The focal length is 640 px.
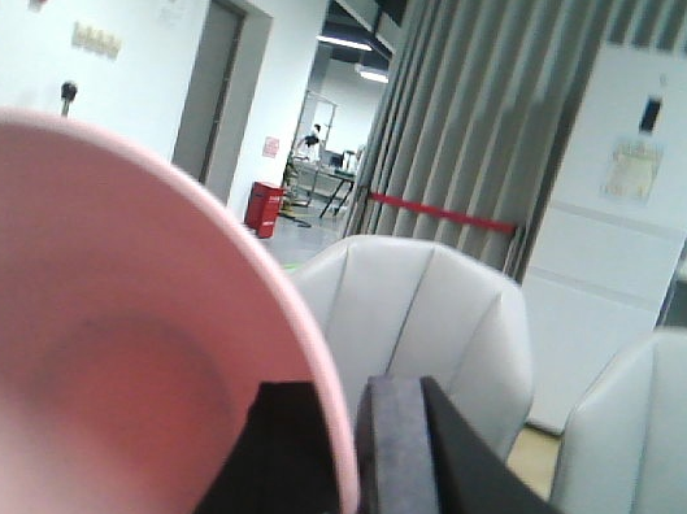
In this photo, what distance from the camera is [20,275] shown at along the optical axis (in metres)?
0.150

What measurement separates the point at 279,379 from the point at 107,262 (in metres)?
0.050

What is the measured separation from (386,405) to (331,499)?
22 millimetres

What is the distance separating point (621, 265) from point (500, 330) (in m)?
1.935

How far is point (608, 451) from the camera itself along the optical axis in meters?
0.928

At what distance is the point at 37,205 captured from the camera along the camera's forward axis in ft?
0.441

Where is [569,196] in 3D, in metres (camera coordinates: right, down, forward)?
(0.992, -0.265, 2.836)

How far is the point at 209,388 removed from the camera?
0.516 ft

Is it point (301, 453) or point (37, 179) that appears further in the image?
point (37, 179)

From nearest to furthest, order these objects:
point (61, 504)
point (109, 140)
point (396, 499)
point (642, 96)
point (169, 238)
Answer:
point (396, 499)
point (109, 140)
point (169, 238)
point (61, 504)
point (642, 96)

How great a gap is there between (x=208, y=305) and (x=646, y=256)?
2.873 meters

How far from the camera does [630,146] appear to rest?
271.9cm

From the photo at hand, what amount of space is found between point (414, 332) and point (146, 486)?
1.003 m

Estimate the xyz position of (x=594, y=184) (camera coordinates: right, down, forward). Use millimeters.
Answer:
(1079, -311, 2788)

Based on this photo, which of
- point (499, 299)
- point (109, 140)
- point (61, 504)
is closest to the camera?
point (109, 140)

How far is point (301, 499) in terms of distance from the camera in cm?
8.6

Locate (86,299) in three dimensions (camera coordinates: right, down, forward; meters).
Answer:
(-0.063, 0.010, 0.156)

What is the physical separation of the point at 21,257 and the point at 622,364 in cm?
98.6

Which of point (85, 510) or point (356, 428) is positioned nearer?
point (356, 428)

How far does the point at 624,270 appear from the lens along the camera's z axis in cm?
274.6

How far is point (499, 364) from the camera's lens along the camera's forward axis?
101.6 centimetres

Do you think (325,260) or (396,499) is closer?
(396,499)

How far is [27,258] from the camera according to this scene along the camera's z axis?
0.147 m
